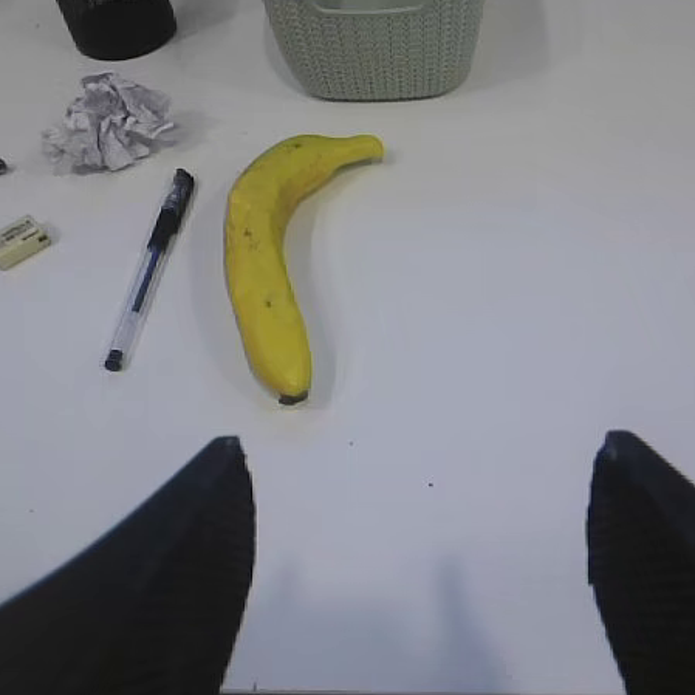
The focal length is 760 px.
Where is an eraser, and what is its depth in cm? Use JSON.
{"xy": [23, 237], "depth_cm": 45.0}
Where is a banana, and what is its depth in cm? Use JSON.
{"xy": [299, 164], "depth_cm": 45.5}
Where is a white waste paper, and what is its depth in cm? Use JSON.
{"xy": [113, 126], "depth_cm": 48.8}
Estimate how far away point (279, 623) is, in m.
0.321
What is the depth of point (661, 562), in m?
0.089
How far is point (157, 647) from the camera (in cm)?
7.9
